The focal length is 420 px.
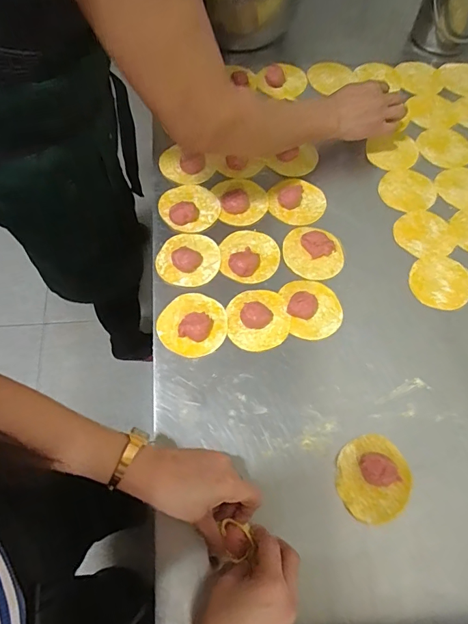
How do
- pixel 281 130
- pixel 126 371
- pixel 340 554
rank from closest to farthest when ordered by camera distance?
pixel 340 554, pixel 281 130, pixel 126 371

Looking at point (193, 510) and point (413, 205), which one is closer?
point (193, 510)

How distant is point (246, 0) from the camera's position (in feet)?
2.037

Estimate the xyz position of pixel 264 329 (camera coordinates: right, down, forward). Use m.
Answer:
(0.038, 0.022, 0.530)

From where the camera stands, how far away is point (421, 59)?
2.561ft

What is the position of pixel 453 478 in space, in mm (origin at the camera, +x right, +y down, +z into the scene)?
(240, 183, 468)

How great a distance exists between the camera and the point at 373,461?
453 millimetres

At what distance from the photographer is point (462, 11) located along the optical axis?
70.2cm

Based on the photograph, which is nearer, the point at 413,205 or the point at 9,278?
the point at 413,205

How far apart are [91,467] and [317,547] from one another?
0.247 m

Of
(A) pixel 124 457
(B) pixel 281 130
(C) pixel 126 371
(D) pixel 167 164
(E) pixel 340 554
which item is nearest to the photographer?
(A) pixel 124 457

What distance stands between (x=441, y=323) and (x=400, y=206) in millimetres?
187

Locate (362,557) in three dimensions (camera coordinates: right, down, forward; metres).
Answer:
(0.131, 0.251, 0.438)

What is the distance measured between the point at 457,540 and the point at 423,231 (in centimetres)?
39.1

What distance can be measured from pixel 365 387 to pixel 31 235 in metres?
0.531

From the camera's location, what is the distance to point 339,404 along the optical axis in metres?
0.496

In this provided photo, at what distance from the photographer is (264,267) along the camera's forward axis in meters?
0.569

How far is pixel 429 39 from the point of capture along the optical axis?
0.762m

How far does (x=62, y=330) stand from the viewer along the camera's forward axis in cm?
134.1

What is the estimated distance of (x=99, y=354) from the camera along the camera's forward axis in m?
1.324

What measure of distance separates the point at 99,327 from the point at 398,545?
1091 mm

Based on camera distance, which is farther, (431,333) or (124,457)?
(431,333)

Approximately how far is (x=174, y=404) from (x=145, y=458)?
0.335 feet
